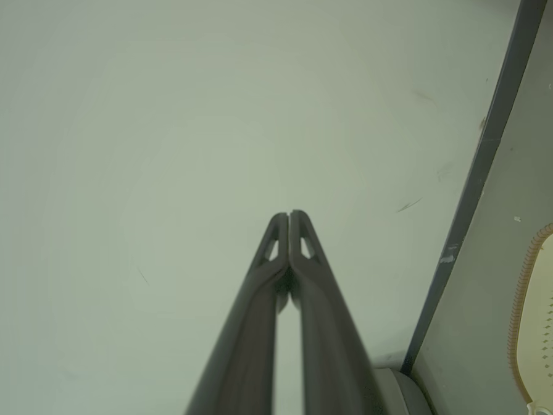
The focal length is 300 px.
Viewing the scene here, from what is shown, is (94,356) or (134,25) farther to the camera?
(94,356)

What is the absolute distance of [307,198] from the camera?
414mm

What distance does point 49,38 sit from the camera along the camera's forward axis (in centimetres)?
30.8

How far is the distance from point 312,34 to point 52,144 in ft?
1.068

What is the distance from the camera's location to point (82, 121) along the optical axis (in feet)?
1.122

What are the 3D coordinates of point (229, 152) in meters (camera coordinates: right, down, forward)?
(-0.057, -0.068, 0.376)

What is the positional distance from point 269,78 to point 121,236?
0.909 ft

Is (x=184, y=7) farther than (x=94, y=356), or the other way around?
(x=94, y=356)

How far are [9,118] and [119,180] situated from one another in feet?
0.438

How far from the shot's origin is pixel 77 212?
0.382 metres

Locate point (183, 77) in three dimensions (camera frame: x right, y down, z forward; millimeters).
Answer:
(-103, -146, 338)

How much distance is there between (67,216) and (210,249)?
188 mm

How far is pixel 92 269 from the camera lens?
0.415m

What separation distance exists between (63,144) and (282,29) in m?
0.284

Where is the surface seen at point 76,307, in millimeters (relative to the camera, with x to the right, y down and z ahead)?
(-292, 147, 435)

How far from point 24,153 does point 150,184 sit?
0.484 feet

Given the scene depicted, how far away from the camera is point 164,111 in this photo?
1.146 ft

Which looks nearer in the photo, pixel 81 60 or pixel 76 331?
pixel 81 60

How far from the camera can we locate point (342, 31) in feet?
1.119

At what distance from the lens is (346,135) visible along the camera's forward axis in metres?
0.387

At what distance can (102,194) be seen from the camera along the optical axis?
1.237 ft
